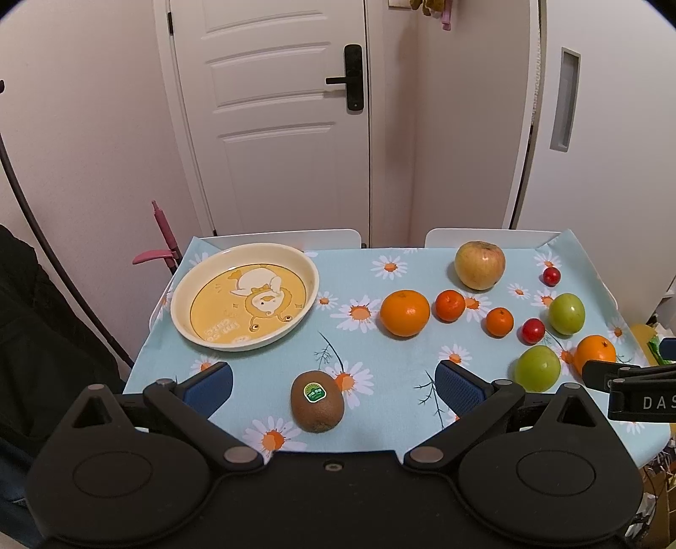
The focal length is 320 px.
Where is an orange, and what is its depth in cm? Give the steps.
Location: (404, 309)
Opposite edges: (390, 332), (419, 293)
Size in the image = sqrt((419 - 390)^2 + (332 - 293)^2) = 49 px
True size ≈ 5.7 cm
Depth = focal length * true size / size in the image = 320 * 5.7 / 49 = 37.2 cm
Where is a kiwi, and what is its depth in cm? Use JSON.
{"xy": [317, 406], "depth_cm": 27.0}
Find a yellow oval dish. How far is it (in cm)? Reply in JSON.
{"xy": [243, 298], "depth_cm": 42.6}
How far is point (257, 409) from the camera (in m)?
0.306
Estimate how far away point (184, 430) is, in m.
0.067
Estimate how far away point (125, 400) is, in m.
0.084
